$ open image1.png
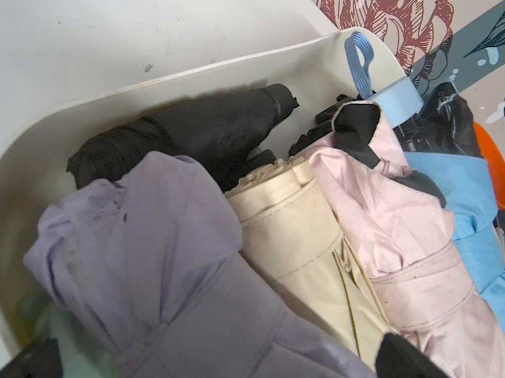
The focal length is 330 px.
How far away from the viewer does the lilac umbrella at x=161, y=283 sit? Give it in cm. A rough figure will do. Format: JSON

{"result_cm": 11}

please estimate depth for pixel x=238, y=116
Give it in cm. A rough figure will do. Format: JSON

{"result_cm": 20}

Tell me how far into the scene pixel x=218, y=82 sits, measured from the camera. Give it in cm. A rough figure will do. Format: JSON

{"result_cm": 20}

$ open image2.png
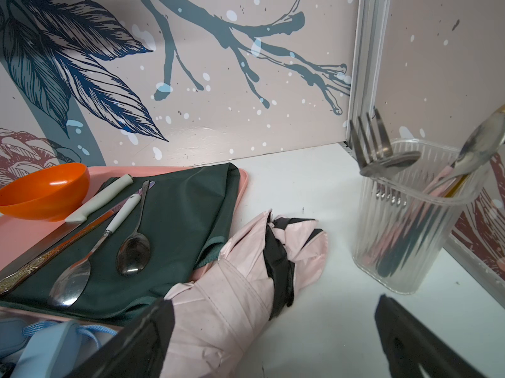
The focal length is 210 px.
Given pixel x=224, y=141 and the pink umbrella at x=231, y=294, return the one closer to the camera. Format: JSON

{"result": "pink umbrella at x=231, y=294"}

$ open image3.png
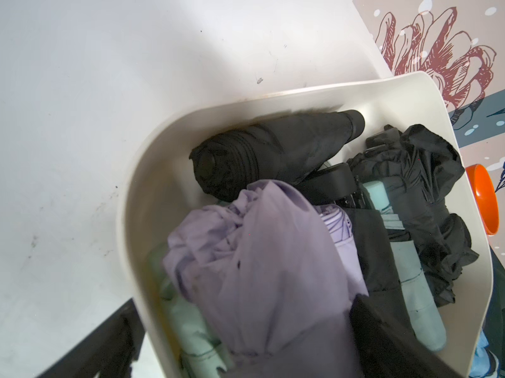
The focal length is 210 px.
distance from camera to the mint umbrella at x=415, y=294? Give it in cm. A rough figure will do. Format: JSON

{"result_cm": 20}

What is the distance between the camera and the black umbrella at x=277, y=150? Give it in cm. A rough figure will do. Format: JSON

{"result_cm": 13}

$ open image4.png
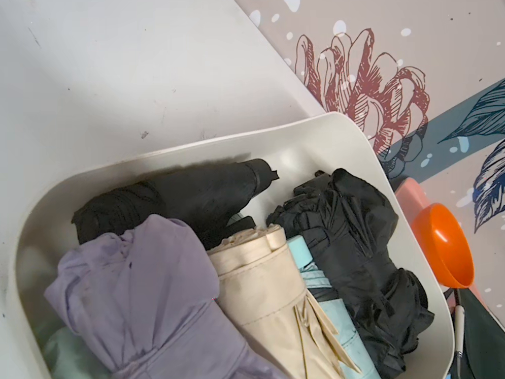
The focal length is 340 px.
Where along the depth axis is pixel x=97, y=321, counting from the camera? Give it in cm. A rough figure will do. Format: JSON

{"result_cm": 13}

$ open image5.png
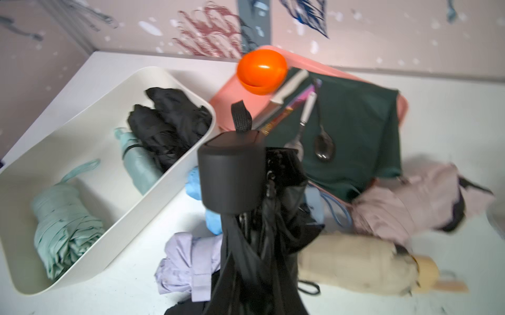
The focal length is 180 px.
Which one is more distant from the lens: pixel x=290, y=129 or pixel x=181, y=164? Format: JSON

{"result": "pixel x=290, y=129"}

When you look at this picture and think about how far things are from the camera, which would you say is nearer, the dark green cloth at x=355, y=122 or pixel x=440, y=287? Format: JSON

{"result": "pixel x=440, y=287"}

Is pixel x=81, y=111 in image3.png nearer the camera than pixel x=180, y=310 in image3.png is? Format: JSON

{"result": false}

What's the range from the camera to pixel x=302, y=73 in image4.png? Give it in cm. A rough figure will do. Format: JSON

{"result_cm": 56}

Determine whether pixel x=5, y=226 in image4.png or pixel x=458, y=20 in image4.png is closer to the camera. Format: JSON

{"result": "pixel x=5, y=226 in image4.png"}

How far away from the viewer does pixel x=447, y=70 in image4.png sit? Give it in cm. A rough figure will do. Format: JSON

{"result_cm": 52}

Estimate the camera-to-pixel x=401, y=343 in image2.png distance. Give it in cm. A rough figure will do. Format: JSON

{"result_cm": 7}

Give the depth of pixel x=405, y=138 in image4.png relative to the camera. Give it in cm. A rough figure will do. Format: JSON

{"result_cm": 59}

